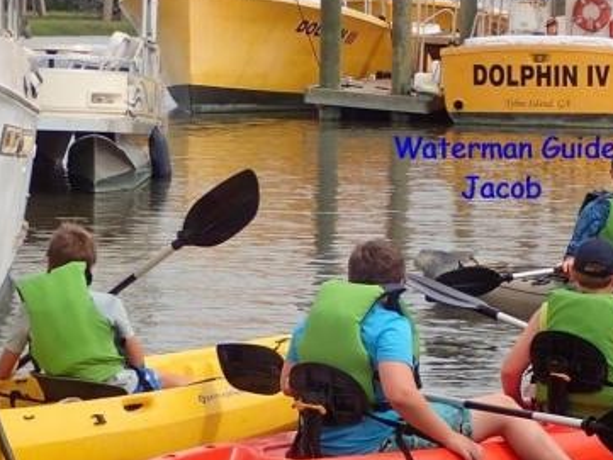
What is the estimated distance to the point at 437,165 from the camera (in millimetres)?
28513

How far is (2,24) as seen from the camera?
14.1m

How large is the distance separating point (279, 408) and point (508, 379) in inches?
51.5

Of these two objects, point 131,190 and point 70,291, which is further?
point 131,190

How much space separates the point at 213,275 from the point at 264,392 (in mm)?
6551

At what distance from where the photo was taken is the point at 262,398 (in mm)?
10209

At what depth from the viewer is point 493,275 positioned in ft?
43.5

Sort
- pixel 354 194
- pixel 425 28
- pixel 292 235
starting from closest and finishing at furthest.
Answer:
pixel 292 235, pixel 354 194, pixel 425 28

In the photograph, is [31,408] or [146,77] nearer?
[31,408]

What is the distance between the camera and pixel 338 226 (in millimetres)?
19937

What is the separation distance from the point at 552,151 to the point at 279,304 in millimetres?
17367

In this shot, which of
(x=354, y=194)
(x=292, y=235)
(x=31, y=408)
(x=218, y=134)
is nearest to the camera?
(x=31, y=408)

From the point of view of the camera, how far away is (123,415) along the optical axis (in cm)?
951

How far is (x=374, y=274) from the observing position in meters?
8.52

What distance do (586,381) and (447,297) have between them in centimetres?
225

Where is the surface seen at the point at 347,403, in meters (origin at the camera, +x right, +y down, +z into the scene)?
(0.17, 0.72, 8.57)

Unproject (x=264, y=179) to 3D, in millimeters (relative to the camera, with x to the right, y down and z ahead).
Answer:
(-517, -621, 25306)

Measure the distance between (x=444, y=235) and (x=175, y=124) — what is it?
17533mm

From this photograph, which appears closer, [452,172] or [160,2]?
[452,172]

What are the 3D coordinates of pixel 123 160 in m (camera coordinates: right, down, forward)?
(-2.08, -0.79, 23.54)

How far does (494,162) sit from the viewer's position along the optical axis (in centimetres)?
2936

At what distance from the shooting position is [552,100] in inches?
1354

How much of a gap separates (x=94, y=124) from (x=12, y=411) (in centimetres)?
1376
